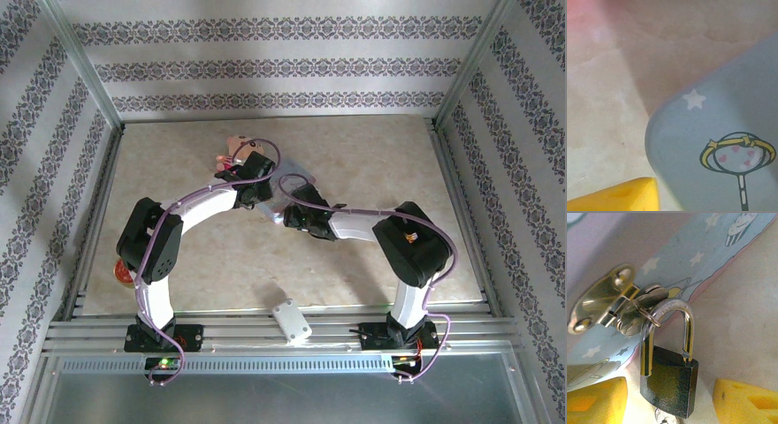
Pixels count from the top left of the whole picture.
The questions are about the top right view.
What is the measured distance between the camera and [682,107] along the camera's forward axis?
0.087 metres

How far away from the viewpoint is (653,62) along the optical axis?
0.160 m

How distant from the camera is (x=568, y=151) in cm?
15.9

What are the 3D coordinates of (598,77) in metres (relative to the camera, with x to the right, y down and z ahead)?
(-0.036, -0.014, 0.159)

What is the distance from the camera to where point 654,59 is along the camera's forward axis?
0.160 m

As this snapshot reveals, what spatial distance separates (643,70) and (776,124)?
0.286 ft

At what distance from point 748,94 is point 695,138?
0.020m

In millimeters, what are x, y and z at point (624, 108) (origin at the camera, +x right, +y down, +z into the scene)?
(-23, 1, 160)

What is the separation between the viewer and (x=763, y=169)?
9.0 cm

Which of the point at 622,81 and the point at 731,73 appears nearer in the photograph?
the point at 731,73

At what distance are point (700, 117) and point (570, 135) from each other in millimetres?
92

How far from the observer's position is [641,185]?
8.9cm

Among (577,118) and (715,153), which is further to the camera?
(577,118)

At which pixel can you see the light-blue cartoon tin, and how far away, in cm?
(714, 120), 8.8 cm

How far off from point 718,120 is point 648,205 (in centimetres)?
3.0

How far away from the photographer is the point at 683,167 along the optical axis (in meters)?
0.090

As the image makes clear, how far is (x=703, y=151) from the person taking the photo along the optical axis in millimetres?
89
